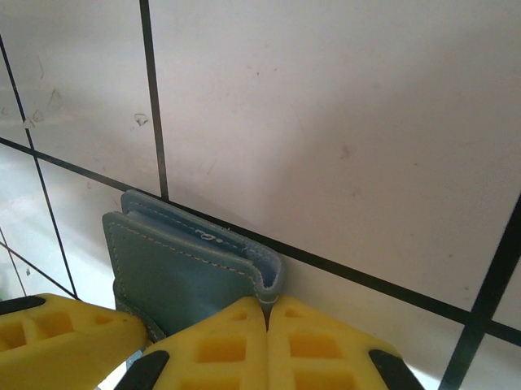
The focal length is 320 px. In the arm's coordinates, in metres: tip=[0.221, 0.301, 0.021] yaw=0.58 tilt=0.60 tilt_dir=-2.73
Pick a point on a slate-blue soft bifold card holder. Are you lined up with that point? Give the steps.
Slate-blue soft bifold card holder: at (181, 267)
Spot straight below the gripper: (286, 296)
Error right in the picture ≈ -0.030 m
Error up in the picture ≈ 0.009 m
Picture right, in the arm's axes = (cos(yaw), sin(yaw)) = (cos(0.58), sin(0.58)) = (0.836, 0.548)
Picture up, in the arm's axes = (-sin(yaw), cos(yaw)) = (-0.548, 0.836)
Move = error right × picture right + error up × picture up = -0.030 × (0.836, 0.548) + 0.009 × (-0.548, 0.836) = (-0.030, -0.009) m
Target = tip + move = (0.221, 0.301) + (-0.030, -0.009) = (0.191, 0.292) m
Length of the move = √((-0.030)² + (-0.009)²) = 0.031 m
Lined up (within 0.02 m)? 0.031 ≥ 0.02, so no
